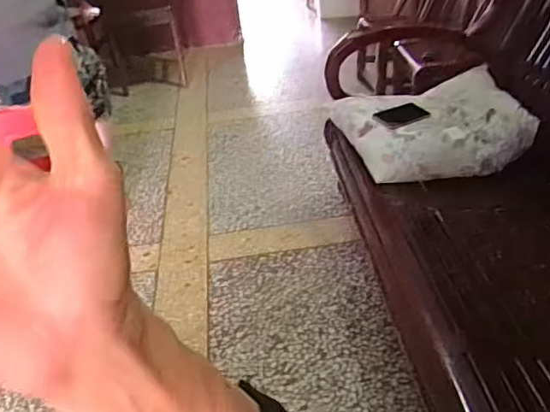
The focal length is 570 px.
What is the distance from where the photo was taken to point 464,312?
3.612 ft

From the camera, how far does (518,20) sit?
1.715 m

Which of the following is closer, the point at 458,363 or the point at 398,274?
the point at 458,363

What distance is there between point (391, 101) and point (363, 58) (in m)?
1.260

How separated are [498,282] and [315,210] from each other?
2.611ft

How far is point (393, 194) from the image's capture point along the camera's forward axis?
57.00 inches

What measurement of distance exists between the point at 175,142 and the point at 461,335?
170.5 centimetres

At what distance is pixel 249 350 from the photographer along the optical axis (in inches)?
56.70

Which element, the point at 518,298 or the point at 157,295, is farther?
the point at 157,295

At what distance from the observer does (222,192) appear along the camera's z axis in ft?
6.929

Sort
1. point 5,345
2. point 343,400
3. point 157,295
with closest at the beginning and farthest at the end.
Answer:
point 5,345, point 343,400, point 157,295

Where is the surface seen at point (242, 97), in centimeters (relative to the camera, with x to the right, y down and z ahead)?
(-16.5, -55.0, 287.6)

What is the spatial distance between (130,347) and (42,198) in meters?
0.070

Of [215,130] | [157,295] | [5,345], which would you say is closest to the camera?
[5,345]

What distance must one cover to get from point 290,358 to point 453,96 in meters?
0.905

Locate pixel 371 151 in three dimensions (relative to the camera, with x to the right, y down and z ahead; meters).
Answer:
(0.256, -0.144, 1.503)

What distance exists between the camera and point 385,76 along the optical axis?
2705 millimetres

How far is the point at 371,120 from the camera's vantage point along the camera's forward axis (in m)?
1.592

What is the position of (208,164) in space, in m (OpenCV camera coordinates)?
(-0.273, -0.170, 2.316)

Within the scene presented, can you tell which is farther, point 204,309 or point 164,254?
point 164,254

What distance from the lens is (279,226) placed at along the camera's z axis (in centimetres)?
189.2

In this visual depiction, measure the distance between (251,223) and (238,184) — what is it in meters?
0.286

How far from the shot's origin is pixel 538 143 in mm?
1522
